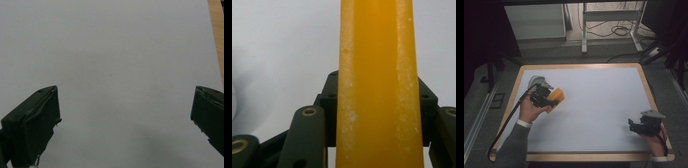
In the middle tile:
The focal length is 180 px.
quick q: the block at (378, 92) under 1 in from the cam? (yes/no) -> no
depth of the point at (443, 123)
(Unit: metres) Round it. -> about 0.07 m
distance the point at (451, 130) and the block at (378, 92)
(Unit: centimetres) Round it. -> about 3 cm
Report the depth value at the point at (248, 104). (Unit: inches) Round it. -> about 9 in
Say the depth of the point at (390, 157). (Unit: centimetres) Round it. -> about 7 cm
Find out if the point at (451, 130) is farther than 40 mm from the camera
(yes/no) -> yes
